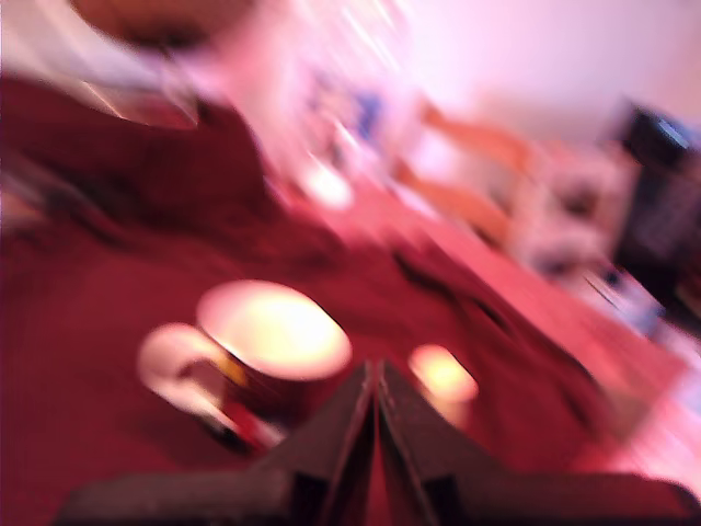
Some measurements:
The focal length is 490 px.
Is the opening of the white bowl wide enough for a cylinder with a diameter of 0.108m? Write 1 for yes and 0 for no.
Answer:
0
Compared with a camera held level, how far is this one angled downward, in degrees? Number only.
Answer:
26
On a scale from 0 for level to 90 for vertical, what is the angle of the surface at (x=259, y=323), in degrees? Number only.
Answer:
76
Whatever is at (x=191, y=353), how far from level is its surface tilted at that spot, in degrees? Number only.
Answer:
86
